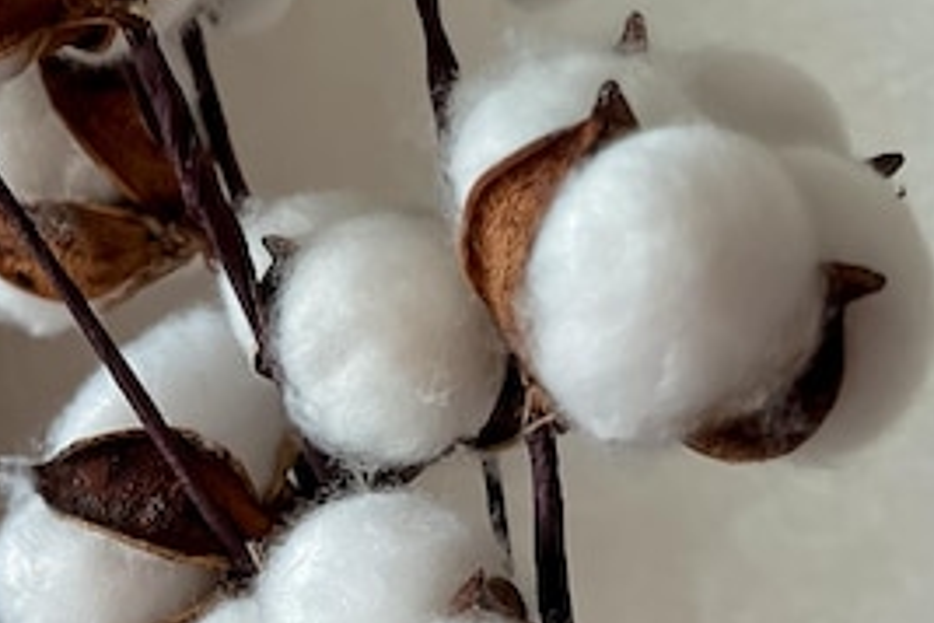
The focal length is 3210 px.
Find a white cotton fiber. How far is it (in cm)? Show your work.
Position in the image: (669, 285)
Endpoints: (578, 428), (760, 145)
Span in pixels = sqrt((760 - 578)**2 + (428 - 145)**2) = 336 px
True span ~ 4.0 cm
Depth = focal length * true span / span in pixels = 3210 * 4.0 / 336 = 38.2 cm
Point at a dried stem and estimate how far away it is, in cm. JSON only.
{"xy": [96, 334], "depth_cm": 44.4}
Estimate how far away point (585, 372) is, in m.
0.383
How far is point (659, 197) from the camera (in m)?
0.377
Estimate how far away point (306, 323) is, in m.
0.424
